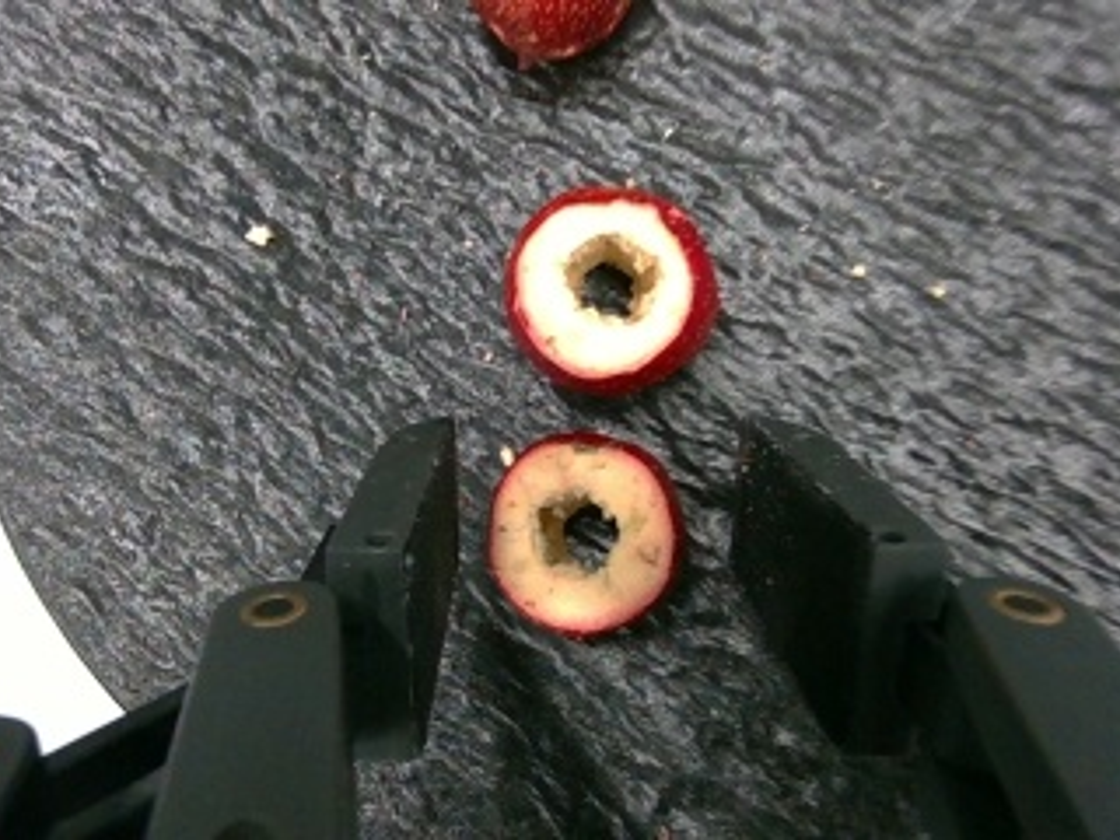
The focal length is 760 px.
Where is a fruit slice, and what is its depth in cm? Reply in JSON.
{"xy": [586, 477], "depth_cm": 10.7}
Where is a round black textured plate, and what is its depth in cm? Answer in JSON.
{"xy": [1002, 155], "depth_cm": 11.0}
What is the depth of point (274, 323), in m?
0.134
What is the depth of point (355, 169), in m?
0.133
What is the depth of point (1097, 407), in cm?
10.3
